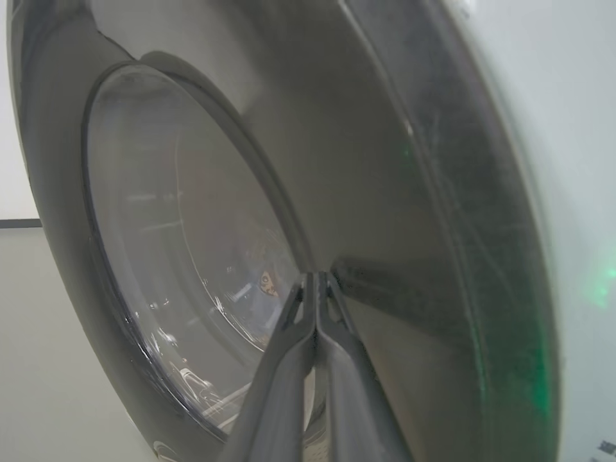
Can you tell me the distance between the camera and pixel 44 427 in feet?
1.84

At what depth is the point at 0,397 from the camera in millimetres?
606

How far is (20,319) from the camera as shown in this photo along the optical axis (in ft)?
2.66

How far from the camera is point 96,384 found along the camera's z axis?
0.66 metres

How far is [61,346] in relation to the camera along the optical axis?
74.6 centimetres

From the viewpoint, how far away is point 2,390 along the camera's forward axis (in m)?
0.62

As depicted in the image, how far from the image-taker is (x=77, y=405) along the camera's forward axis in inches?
24.01

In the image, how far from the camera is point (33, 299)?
0.88 m

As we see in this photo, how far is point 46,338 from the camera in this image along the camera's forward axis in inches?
30.19
